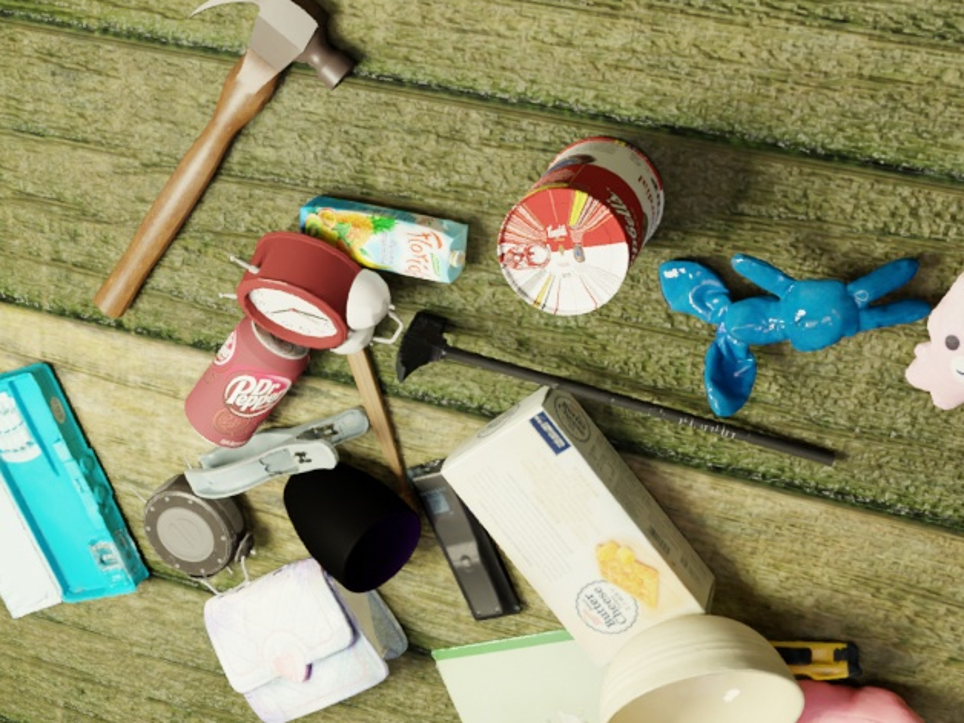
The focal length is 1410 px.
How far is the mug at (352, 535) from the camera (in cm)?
116.1
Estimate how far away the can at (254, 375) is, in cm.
113.8
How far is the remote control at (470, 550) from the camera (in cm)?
116.0
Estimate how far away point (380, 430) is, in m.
1.14
